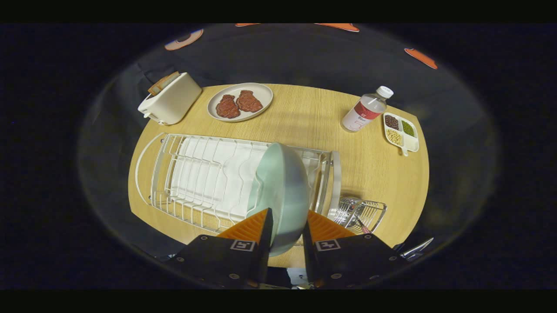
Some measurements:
Inventory entry: wire dish racks, stock code 1204, storage bay 37.
1. I want to know how far point (228,193) is from the camera.
~30.5 cm.
2. Is there a laptop computer on the table?
No, there is not.
3. What stock code does the inventory entry give for the wire dish racks?
The stock code given for the wire dish racks is 1204.
4. Please provide a one-sentence caption for this photograph.
A robotic gripper holds a pale green dish above a wooden table set with kitchen items.
5. What is the white appliance near the upper left edge of the table?
A toaster.
